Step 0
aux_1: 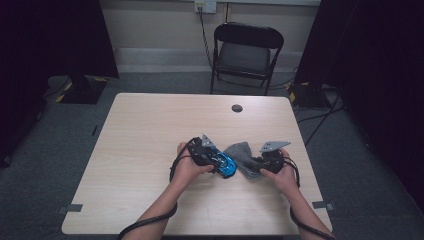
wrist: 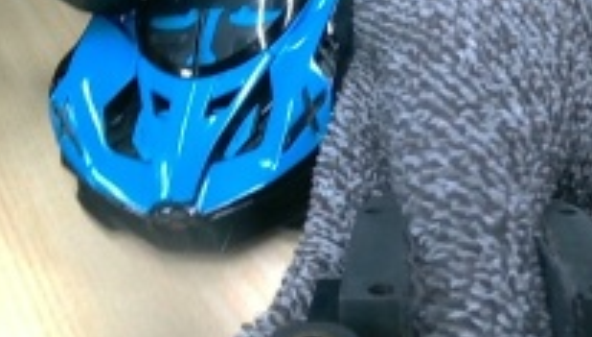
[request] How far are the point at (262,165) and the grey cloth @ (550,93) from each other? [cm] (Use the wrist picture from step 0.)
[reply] 6.0 cm.
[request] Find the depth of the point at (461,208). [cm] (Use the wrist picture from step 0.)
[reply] 8.4 cm.
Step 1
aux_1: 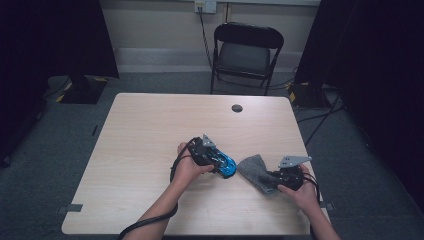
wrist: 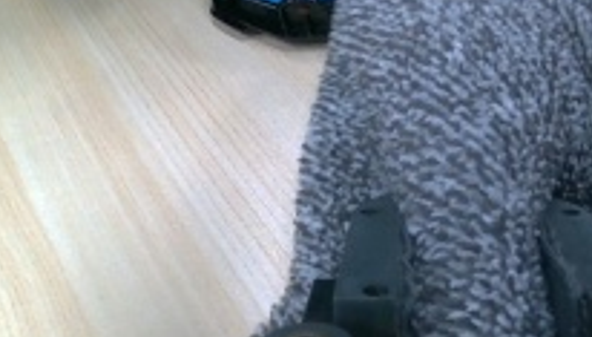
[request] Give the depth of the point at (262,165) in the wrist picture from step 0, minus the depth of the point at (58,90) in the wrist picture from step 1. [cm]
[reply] -7.5 cm.
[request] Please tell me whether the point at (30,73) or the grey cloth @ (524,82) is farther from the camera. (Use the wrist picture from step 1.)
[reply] The point at (30,73).
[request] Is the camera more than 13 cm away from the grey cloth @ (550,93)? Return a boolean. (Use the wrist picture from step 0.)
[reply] False
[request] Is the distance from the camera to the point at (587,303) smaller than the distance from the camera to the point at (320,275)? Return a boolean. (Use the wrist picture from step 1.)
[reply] True
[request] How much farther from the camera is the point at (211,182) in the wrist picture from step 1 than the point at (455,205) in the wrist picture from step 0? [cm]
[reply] 8.2 cm.
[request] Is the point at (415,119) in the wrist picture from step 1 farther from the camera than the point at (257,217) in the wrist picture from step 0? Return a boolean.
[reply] False
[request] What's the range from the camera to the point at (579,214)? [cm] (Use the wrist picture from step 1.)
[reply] 8.5 cm.
